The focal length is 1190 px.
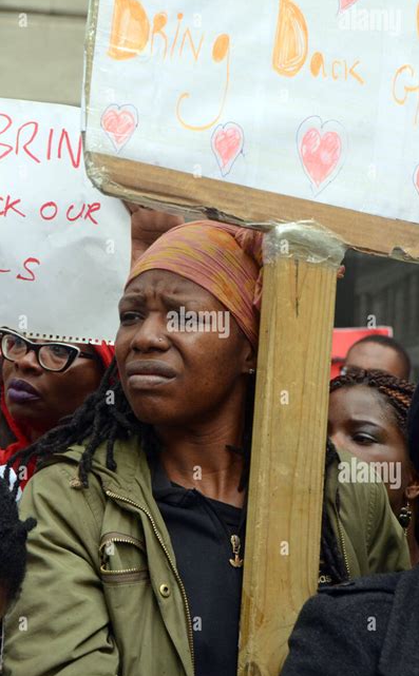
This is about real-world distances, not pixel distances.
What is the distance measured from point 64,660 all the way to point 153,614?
7.3 inches

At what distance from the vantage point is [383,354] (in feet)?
13.0

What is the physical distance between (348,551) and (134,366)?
552 mm

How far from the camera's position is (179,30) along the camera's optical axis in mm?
2105

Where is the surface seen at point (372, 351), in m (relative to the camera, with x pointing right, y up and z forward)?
(0.54, -0.05, 3.97)

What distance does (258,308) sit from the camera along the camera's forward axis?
236 cm

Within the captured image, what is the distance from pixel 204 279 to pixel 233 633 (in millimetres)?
662

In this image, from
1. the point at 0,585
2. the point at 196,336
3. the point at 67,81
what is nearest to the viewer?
the point at 0,585

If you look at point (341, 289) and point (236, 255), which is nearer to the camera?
point (236, 255)

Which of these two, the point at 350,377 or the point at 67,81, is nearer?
the point at 350,377

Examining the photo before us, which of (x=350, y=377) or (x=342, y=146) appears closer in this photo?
(x=342, y=146)

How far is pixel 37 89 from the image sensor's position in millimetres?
4824

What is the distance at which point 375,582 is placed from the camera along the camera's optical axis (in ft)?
6.95

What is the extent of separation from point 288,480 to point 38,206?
1.00 m

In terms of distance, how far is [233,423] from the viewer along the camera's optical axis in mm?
2384

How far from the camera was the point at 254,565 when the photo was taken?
6.85 feet

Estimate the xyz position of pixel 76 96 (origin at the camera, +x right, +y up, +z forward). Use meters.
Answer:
(-0.54, 0.98, 4.84)

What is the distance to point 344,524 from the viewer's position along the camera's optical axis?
2347 mm

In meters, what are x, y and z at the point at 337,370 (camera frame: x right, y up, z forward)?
(0.44, -0.11, 4.14)

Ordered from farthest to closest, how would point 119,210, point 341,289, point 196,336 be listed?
point 341,289 → point 119,210 → point 196,336

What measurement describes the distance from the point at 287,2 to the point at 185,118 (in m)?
0.32

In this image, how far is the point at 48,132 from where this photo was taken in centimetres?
279

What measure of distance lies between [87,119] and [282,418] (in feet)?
2.05
